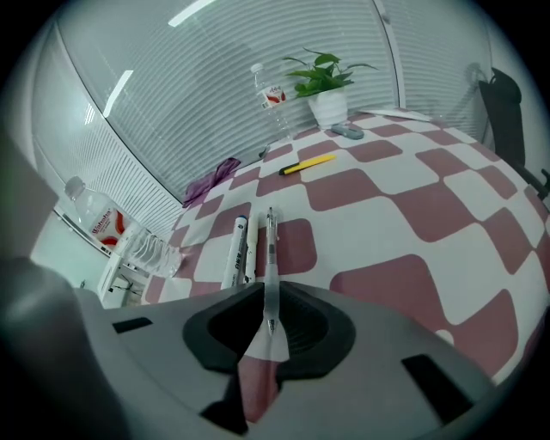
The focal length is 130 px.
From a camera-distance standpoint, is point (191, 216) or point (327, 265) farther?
point (191, 216)

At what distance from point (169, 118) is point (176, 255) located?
1.665 feet

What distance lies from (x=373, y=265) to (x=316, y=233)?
0.061 metres

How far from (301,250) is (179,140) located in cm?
59.4

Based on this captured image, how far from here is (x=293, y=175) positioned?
0.715 feet

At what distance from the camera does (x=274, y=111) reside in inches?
11.19

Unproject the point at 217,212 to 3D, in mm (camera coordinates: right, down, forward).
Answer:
(-116, -11, 255)

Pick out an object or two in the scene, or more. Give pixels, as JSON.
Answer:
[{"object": "clear pen", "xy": [271, 250]}]

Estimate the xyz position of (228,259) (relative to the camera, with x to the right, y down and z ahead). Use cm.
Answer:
(-5.3, 4.7, 14.1)

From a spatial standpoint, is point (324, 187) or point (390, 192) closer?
point (390, 192)

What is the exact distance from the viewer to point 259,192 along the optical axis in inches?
9.17

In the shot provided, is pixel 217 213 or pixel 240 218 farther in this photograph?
pixel 217 213

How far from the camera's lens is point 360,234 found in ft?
0.356

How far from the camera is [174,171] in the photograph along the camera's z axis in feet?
1.619

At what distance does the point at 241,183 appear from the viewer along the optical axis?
11.66 inches

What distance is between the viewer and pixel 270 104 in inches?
10.57

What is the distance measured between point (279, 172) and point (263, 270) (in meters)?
0.171

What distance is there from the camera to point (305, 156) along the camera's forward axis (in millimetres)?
246
